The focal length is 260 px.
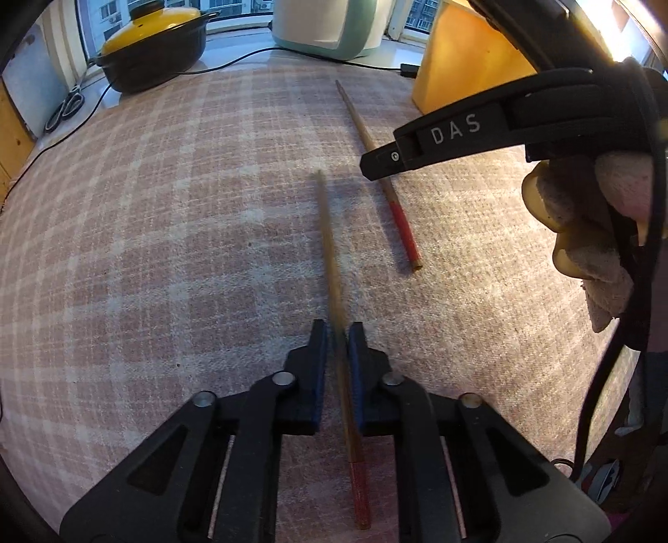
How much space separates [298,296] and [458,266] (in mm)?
104

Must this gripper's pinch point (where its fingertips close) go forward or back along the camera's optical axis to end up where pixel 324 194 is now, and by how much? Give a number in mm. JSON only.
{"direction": "forward", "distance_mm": 31}

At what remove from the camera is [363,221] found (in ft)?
0.52

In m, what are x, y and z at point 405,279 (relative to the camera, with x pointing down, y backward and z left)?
(0.009, -0.146, -0.041)

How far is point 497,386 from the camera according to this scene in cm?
12.6

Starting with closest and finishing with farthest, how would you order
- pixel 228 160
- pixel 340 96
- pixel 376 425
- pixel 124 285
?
pixel 376 425, pixel 124 285, pixel 228 160, pixel 340 96

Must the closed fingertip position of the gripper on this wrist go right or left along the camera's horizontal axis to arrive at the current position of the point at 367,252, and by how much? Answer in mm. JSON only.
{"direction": "right", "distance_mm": 20}

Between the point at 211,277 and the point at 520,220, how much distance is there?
0.825ft

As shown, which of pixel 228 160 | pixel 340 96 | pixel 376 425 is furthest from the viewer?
pixel 340 96

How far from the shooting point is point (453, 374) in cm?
12.6

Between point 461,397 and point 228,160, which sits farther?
point 228,160

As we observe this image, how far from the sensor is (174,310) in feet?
0.38

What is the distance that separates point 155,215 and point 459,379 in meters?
0.21

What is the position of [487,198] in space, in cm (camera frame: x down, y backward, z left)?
(-5.7, -19.1, -13.4)

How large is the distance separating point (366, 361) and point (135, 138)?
25.6cm

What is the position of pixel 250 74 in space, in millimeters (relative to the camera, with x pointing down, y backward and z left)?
(-214, -220, 94)

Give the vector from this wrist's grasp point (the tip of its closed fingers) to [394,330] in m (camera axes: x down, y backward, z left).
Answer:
(0.001, -0.002, -0.033)

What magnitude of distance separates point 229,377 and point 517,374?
0.586 feet

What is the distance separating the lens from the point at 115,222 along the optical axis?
12.9 cm

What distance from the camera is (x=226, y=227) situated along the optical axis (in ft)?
0.46

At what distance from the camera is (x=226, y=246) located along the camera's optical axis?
137 millimetres

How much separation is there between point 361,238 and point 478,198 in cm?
11.8

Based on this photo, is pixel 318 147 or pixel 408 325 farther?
pixel 318 147

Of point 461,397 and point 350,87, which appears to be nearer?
point 461,397

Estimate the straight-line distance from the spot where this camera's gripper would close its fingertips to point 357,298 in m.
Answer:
0.02

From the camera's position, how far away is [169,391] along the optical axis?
10.0 cm

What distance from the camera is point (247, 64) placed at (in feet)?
0.77
